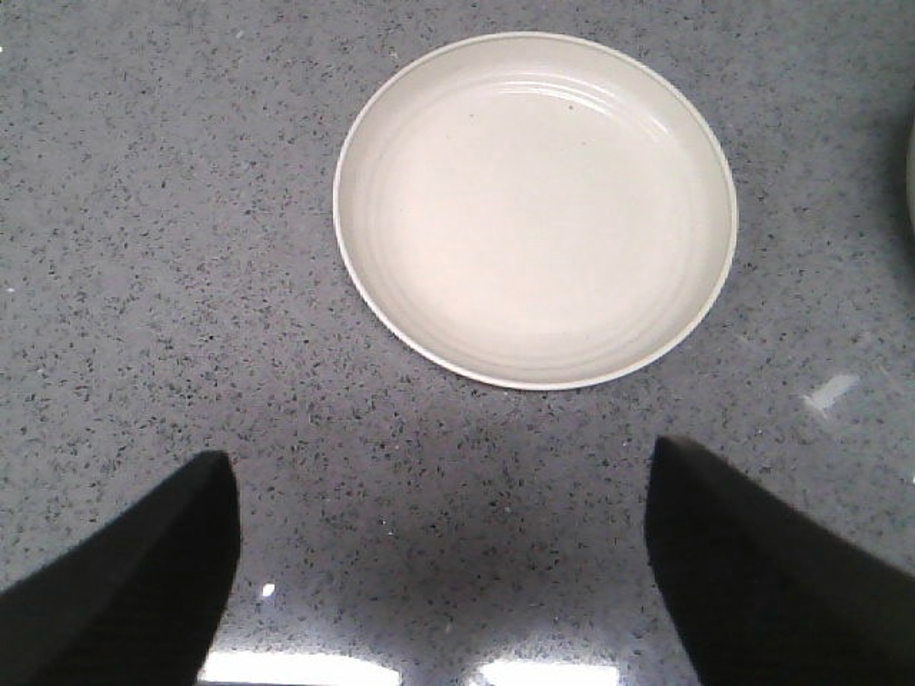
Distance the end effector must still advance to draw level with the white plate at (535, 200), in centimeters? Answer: About 26.1 cm.
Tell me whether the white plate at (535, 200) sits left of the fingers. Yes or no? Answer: no
